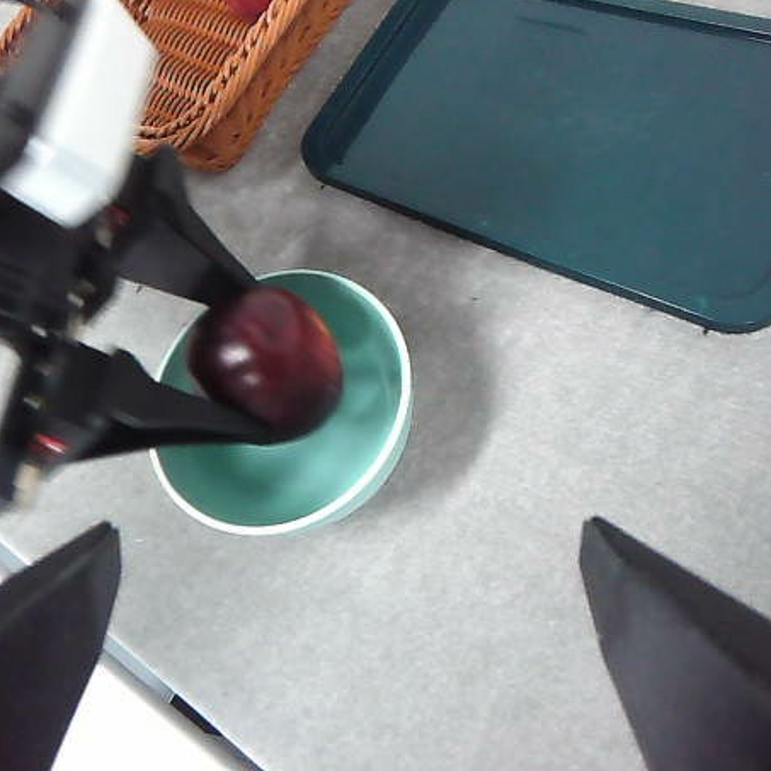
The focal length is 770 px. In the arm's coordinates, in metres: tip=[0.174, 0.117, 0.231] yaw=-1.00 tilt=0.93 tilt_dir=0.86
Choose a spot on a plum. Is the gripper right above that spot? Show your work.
Plum: at (273, 358)
Going straight down, the gripper lands at: (540, 686)
Error right in the picture ≈ -0.072 m
Error up in the picture ≈ 0.106 m
Picture right, in the arm's axes = (cos(yaw), sin(yaw)) = (cos(-1.00), sin(-1.00)) = (0.540, -0.841)
Picture up, in the arm's axes = (-sin(yaw), cos(yaw)) = (0.841, 0.540)
Move = error right × picture right + error up × picture up = -0.072 × (0.540, -0.841) + 0.106 × (0.841, 0.540) = (0.050, 0.118) m
New position = tip + move = (0.174, 0.117) + (0.050, 0.118) = (0.224, 0.235) m
Length of the move = √(0.050² + 0.118²) = 0.128 m
Lined up (within 0.02 m)? 0.128 ≥ 0.02, so no
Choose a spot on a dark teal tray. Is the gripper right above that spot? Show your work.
Dark teal tray: at (610, 125)
Going straight down, the gripper lands at: (540, 686)
Error right in the picture ≈ 0.066 m
Error up in the picture ≈ 0.257 m
Picture right, in the arm's axes = (cos(yaw), sin(yaw)) = (cos(-1.00), sin(-1.00)) = (0.540, -0.841)
Picture up, in the arm's axes = (-sin(yaw), cos(yaw)) = (0.841, 0.540)
Move = error right × picture right + error up × picture up = 0.066 × (0.540, -0.841) + 0.257 × (0.841, 0.540) = (0.252, 0.083) m
New position = tip + move = (0.174, 0.117) + (0.252, 0.083) = (0.426, 0.200) m
Length of the move = √(0.252² + 0.083²) = 0.265 m
Lined up (within 0.02 m)? 0.265 ≥ 0.02, so no
